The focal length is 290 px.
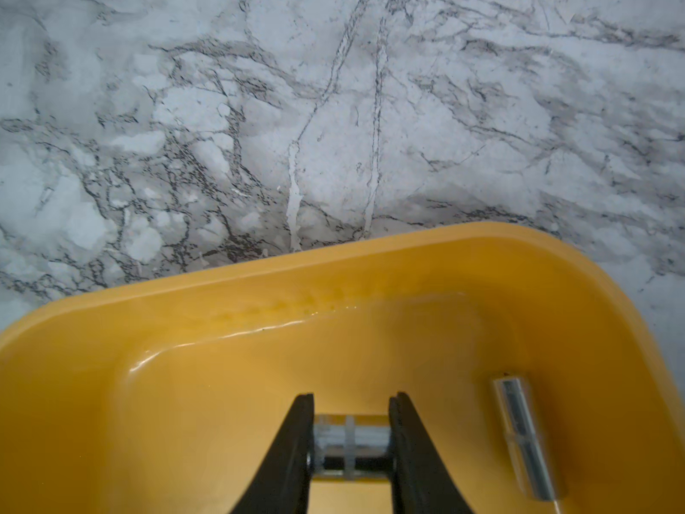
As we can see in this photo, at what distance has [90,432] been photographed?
0.149 m

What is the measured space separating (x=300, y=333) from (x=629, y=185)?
21.1 cm

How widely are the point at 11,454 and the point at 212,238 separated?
0.380 feet

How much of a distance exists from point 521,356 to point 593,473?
4.6 cm

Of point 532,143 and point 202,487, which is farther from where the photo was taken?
point 532,143

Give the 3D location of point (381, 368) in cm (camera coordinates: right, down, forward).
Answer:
(2.0, 5.3, 15.0)

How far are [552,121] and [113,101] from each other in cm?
30.8

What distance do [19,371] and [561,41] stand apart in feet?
1.123

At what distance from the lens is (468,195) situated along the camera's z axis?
0.174 meters

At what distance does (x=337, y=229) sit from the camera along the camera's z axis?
0.176m

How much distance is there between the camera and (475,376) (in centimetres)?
14.5

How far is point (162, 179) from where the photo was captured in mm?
195

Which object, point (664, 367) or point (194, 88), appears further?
point (194, 88)

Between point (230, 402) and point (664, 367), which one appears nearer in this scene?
point (664, 367)

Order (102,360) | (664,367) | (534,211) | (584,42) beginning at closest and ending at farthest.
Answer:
1. (664,367)
2. (102,360)
3. (534,211)
4. (584,42)

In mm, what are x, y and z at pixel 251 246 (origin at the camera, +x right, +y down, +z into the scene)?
(-55, -7, 179)

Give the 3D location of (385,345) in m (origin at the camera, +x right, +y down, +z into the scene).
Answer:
(0.023, 0.043, 0.152)

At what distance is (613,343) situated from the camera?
9.7 centimetres

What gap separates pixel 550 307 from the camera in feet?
0.388

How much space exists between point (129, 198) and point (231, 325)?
0.376ft

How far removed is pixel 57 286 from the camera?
0.601 feet

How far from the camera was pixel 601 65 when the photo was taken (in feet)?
0.614

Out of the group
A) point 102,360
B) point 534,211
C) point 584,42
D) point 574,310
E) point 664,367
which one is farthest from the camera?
point 584,42
